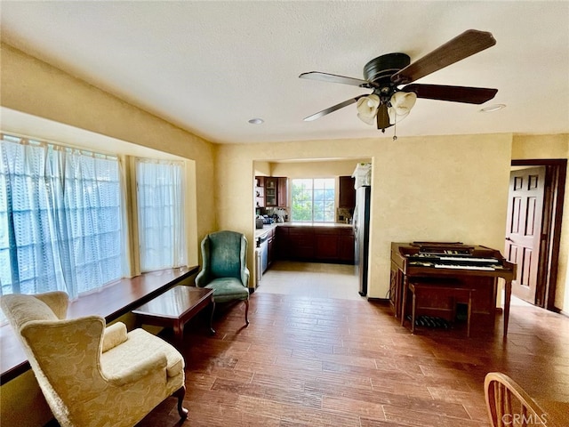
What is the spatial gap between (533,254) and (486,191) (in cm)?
126

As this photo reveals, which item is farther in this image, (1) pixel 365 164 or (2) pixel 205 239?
(1) pixel 365 164

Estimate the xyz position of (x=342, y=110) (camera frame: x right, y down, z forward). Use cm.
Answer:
(55, -97, 218)

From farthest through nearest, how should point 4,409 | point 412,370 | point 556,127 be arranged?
point 556,127 > point 412,370 > point 4,409

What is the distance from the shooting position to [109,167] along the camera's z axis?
8.00 ft

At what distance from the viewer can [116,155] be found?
2529mm

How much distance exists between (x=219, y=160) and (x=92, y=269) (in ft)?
7.09

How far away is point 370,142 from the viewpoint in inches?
127

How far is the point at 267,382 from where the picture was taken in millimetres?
1875

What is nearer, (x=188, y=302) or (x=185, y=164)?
(x=188, y=302)

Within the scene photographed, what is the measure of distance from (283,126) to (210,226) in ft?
6.18

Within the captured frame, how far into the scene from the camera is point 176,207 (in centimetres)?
305

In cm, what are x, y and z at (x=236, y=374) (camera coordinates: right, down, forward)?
(-40, 137, 196)

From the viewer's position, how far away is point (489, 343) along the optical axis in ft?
7.89

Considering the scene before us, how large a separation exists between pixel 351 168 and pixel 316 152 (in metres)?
2.43

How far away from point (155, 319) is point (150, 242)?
120cm

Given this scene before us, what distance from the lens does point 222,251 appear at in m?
3.21

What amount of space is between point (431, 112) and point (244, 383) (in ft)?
9.69

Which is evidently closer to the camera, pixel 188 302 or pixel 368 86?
pixel 368 86

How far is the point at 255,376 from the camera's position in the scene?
76.3 inches

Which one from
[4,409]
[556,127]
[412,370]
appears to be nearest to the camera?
[4,409]

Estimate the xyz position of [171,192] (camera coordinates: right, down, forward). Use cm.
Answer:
(-147, -27, 299)

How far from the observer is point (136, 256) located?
275cm
